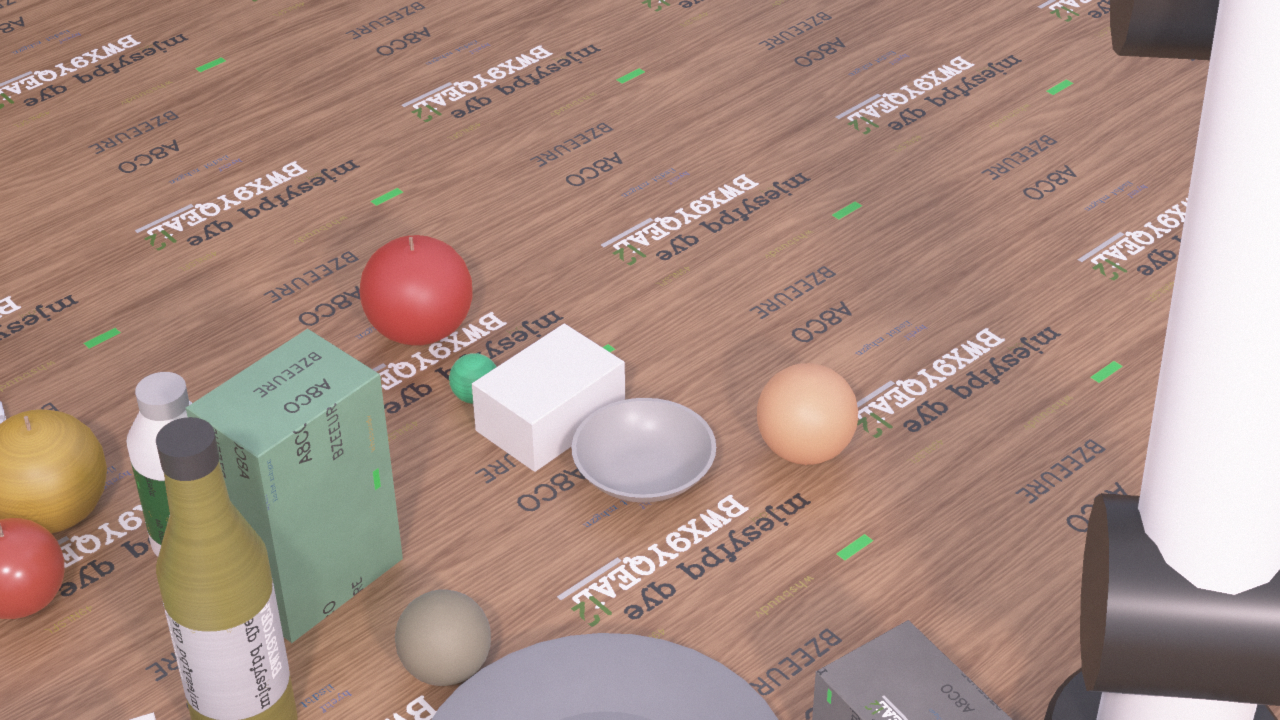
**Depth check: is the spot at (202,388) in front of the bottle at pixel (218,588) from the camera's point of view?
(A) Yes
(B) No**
B

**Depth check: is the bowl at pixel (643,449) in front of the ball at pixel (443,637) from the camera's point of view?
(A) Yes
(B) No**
B

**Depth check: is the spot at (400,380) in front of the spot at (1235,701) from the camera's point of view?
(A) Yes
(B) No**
B

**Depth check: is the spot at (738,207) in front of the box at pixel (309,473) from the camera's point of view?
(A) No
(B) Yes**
A

